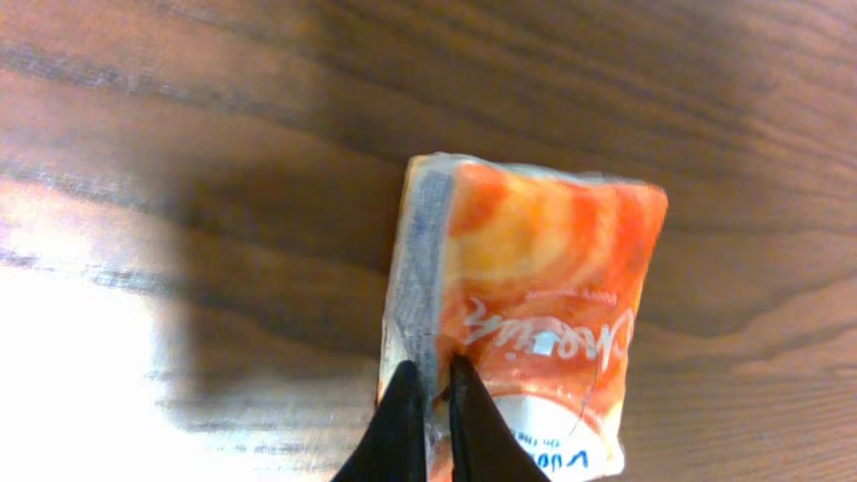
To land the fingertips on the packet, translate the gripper 0.022 m right, 0.032 m up and 0.014 m forward.
